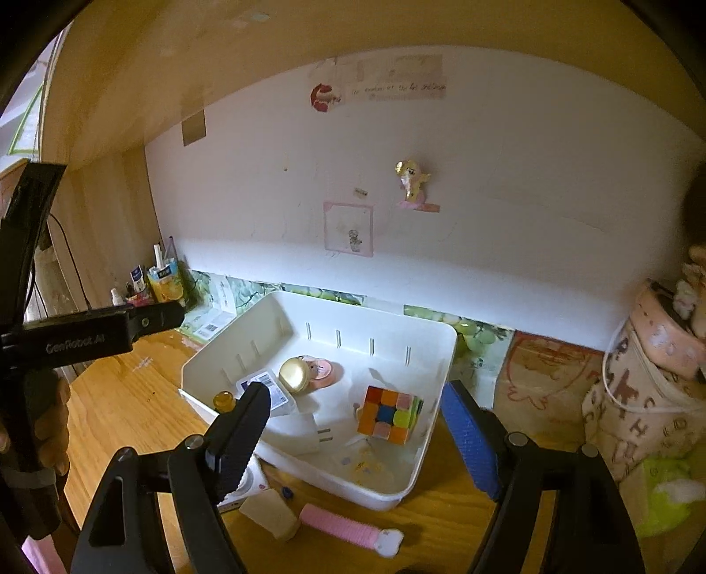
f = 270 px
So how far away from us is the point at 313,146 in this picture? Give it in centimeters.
30.1 centimeters.
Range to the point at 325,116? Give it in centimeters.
27.2 centimeters.
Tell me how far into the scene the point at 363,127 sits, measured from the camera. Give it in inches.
10.4 inches.
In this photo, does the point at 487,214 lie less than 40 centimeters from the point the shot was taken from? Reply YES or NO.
YES.
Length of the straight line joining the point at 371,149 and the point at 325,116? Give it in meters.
0.076 meters.
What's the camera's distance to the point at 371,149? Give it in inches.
10.9 inches.
